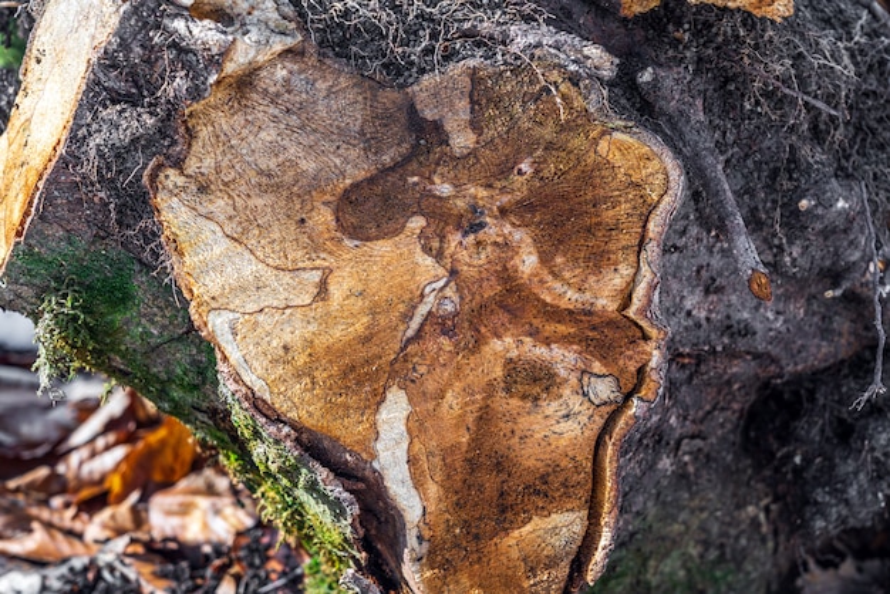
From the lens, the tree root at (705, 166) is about 63.4 centimetres away.
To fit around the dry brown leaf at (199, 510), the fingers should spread 5.5 centimetres.
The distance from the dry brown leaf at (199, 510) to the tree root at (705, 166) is 50.6 centimetres.
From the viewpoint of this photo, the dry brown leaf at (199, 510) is 93.2 centimetres away.
